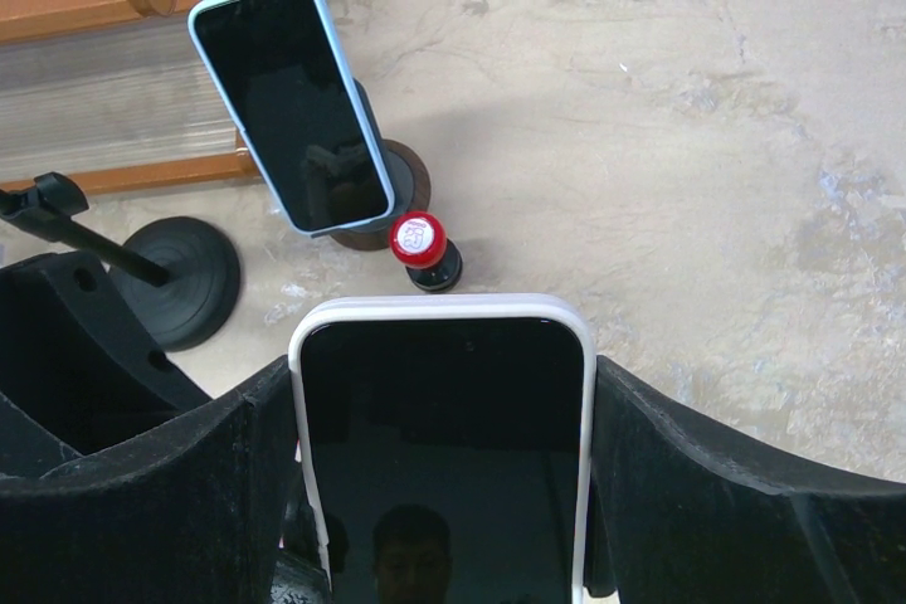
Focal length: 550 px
Input: If the gripper were directly over the red knob near column 415, row 238 but should be over the phone near column 268, row 44, which way should it shift to correct the error, left or right?
A) right
B) left
Output: B) left
Input: To put the phone near column 268, row 44 on the opposite side of the red knob near column 415, row 238 in the camera's view, should it be moved left or right?
A) right
B) left
Output: A) right
Input: Which of the red knob near column 415, row 238 or the phone near column 268, row 44 has the larger y coordinate if y increases downward in the image?
A) the phone
B) the red knob
Output: B) the red knob
